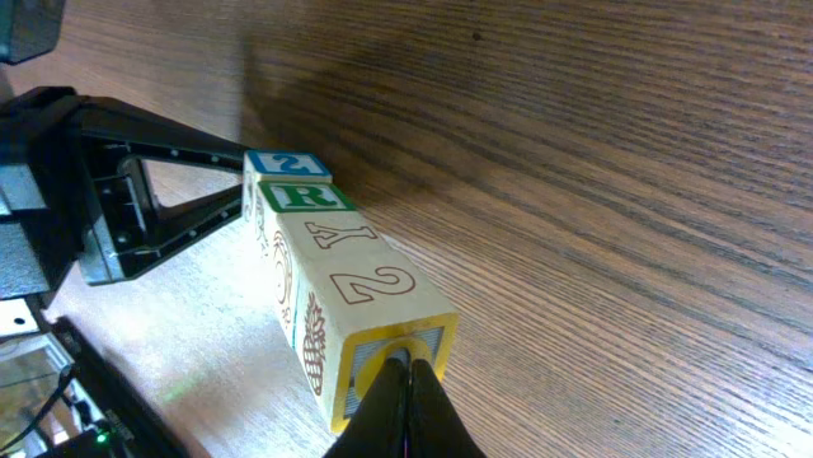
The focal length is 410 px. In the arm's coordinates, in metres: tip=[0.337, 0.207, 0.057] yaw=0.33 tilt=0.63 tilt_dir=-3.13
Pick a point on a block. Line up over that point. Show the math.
Block: at (374, 311)
Going straight down, the gripper lands at: (508, 289)
Error right in the picture: about -0.006 m
Error up in the picture: about 0.017 m, after correcting for the viewing angle (in raw pixels, the point is below the landing spot)
Picture right, in the arm's axes = (cos(yaw), sin(yaw)) = (cos(0.33), sin(0.33)) = (0.946, 0.324)
Picture up, in the arm's axes = (-sin(yaw), cos(yaw)) = (-0.324, 0.946)
Move = error right * picture right + error up * picture up = -0.006 * (0.946, 0.324) + 0.017 * (-0.324, 0.946) = (-0.011, 0.014) m
New position = tip + move = (0.337, 0.207) + (-0.011, 0.014) = (0.326, 0.221) m
Length of the move = sqrt((-0.011)^2 + 0.014^2) = 0.018 m
Lined up before moving (within 0.02 m)? 0.018 < 0.02, so yes
